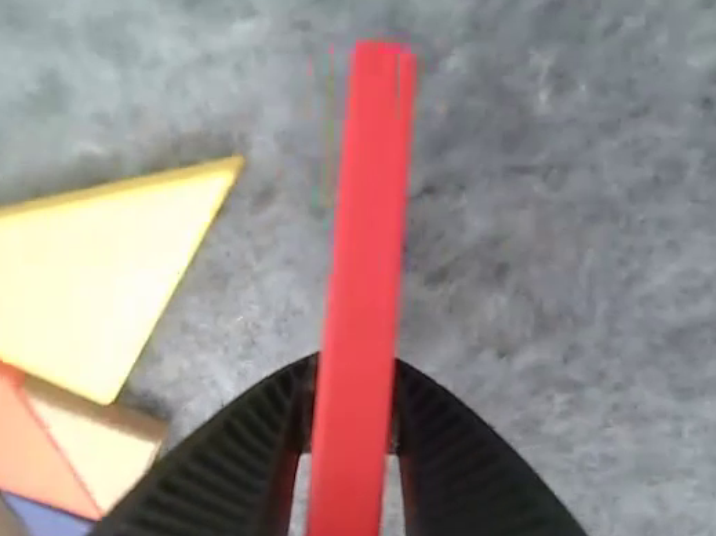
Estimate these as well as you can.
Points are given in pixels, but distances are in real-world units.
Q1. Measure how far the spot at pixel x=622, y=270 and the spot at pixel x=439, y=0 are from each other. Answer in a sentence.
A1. It comes to 6.6 centimetres.

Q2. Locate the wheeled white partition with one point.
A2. I can't find the wheeled white partition in this picture.

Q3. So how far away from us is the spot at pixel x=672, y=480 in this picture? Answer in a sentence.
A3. The camera is 15.7 centimetres from the spot at pixel x=672, y=480.

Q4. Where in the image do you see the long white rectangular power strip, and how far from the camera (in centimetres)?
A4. I don't see any long white rectangular power strip in this image.

